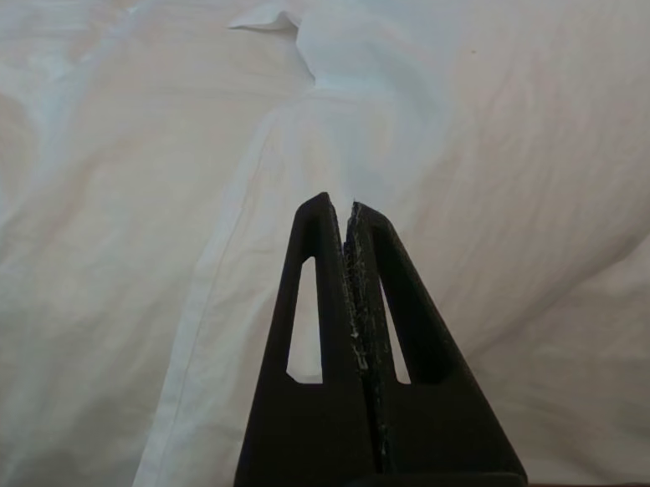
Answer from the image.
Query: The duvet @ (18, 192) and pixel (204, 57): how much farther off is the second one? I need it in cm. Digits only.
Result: 10.3
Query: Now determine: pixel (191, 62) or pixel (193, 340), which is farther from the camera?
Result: pixel (191, 62)
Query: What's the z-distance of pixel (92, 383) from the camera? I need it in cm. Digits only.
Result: 28.6
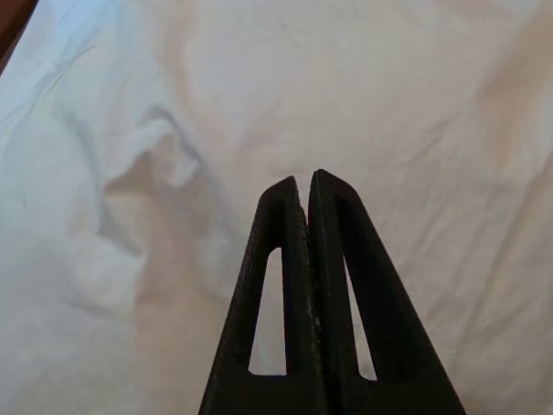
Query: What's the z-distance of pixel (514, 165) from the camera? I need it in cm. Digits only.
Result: 34.1
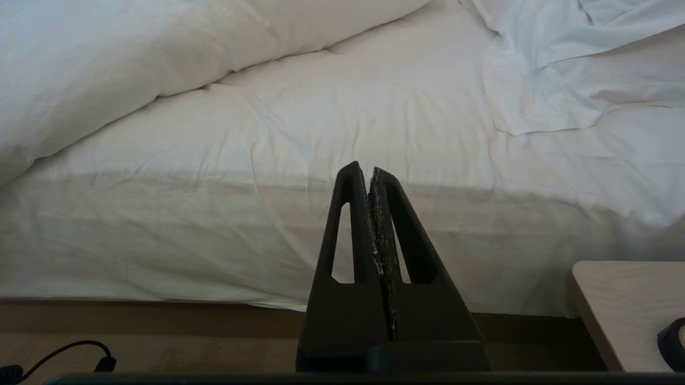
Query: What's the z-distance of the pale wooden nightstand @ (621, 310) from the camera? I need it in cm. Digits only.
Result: 32.4
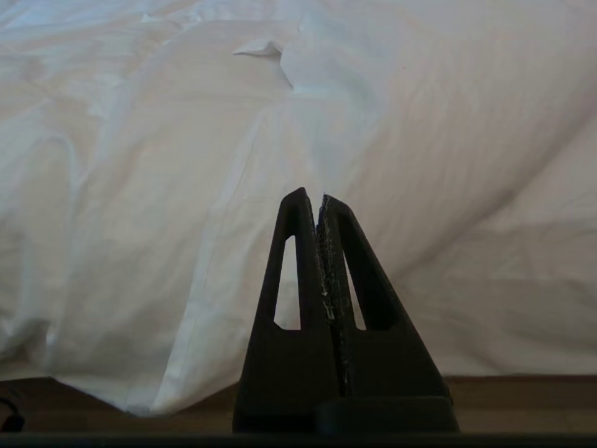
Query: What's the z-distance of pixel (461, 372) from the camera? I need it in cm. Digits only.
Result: 48.7
